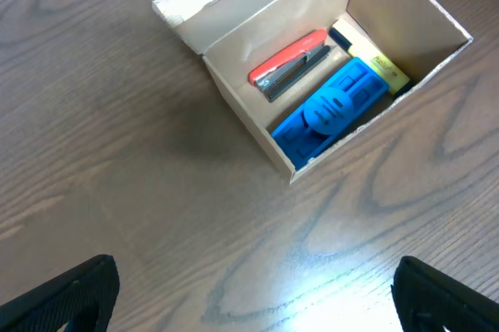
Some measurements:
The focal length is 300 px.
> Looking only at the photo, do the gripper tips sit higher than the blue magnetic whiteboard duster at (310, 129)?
No.
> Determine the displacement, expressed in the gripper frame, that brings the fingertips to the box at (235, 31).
Using the gripper's own axes, the move from the fingertips to the box is 1.5 centimetres left, 6.3 centimetres up and 22.0 centimetres forward.
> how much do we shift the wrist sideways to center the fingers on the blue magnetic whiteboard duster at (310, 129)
The lateral move that lines the hand up with the blue magnetic whiteboard duster is 6.2 centimetres right.
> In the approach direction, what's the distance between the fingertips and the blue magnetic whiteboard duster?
The remaining forward travel before the fingers are even with the blue magnetic whiteboard duster is 23.7 centimetres.
